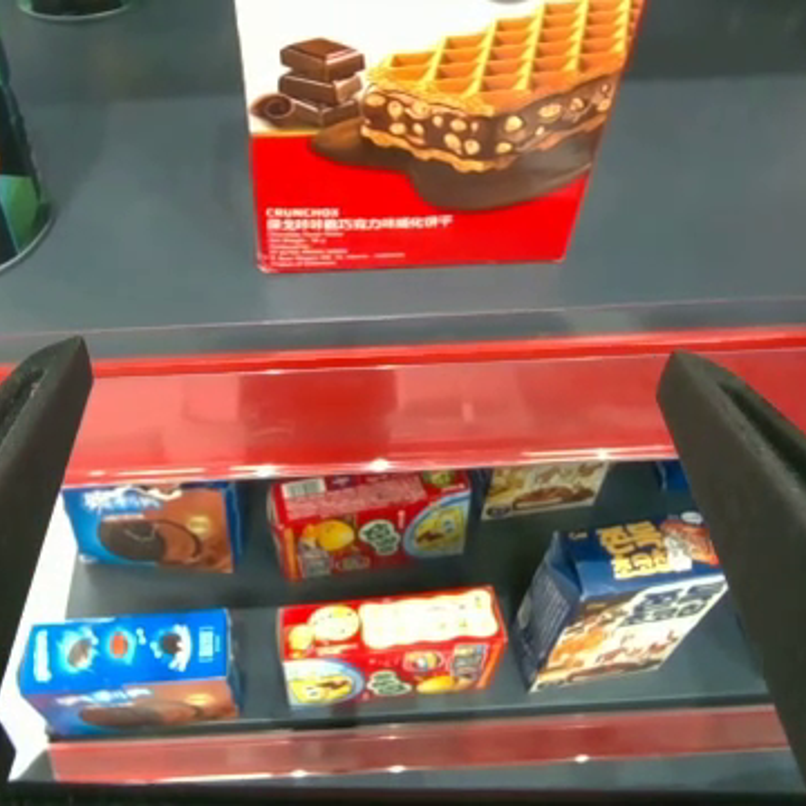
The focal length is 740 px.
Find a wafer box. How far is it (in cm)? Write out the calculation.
Position in the image: (433, 101)
Opposite edges: (251, 136), (601, 136)
Size in the image = 601 - 251 = 350 px
True size ~ 9.2 cm
Distance = focal length * true size / size in the image = 740 * 9.2 / 350 = 19.5 cm
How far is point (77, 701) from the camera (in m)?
0.454
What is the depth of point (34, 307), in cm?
21.8
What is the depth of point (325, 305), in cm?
21.4
